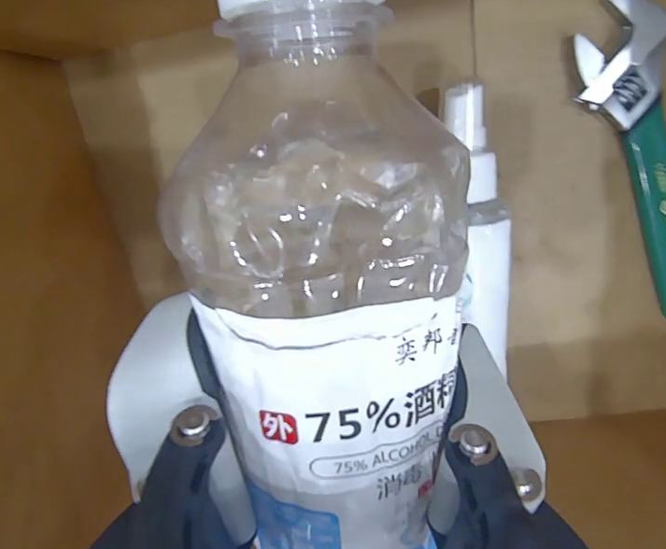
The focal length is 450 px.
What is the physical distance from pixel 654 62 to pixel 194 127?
0.642 feet

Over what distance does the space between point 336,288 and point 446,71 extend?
6.11 inches

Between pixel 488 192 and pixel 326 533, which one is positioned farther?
pixel 488 192

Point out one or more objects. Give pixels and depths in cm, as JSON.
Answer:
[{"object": "bottle", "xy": [319, 211], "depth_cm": 7.6}]

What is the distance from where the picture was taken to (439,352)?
8.8 centimetres

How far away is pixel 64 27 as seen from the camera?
0.531 ft

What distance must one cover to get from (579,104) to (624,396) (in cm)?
15.7

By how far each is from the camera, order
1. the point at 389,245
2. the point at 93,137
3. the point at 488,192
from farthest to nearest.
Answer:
the point at 93,137 > the point at 488,192 > the point at 389,245

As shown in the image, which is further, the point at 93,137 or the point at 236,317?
the point at 93,137

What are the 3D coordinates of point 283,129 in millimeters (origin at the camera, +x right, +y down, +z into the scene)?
(-8, -24, 78)

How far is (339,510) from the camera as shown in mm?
91

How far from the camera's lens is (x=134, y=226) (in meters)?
0.225

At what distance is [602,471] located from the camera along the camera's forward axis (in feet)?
0.670

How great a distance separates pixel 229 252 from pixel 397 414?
0.145ft

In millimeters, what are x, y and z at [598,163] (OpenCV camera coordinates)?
(119, -50, 202)

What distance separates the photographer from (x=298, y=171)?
7.6cm

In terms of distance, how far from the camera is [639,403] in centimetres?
23.7

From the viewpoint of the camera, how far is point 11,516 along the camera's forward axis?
13.1cm
